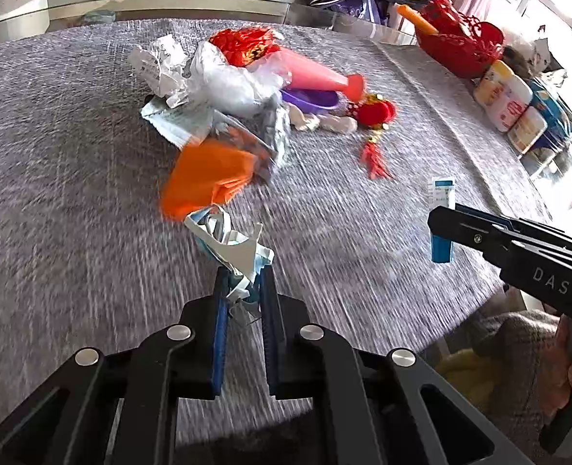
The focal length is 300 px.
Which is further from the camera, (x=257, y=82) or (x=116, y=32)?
(x=116, y=32)

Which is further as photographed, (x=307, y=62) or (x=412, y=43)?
(x=412, y=43)

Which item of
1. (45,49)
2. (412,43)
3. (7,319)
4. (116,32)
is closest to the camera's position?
(7,319)

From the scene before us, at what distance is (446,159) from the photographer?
28.3 centimetres

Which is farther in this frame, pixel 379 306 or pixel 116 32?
pixel 116 32

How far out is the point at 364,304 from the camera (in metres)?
0.168

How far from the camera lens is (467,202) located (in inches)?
10.12

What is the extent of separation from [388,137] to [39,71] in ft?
1.119

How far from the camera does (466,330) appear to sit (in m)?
0.182

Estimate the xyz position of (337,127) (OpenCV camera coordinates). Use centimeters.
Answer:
(4.4, -8.5, 23.2)

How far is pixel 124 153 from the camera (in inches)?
6.54

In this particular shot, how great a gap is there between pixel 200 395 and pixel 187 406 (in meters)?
0.064

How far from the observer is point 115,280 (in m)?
0.130

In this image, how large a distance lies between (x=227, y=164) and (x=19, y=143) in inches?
6.38

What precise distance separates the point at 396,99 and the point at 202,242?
298mm

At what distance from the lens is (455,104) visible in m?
0.385

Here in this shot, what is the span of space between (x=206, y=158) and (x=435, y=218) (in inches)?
5.42

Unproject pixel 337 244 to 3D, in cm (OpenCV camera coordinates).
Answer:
(3.2, 0.8, 18.4)

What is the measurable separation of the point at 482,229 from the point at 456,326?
0.079 meters

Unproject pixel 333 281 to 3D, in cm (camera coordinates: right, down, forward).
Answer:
(2.8, 2.8, 17.0)

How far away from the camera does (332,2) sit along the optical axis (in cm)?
117.9

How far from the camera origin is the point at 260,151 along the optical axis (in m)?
0.162

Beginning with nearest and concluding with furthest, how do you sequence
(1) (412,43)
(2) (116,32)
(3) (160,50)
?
(3) (160,50)
(2) (116,32)
(1) (412,43)
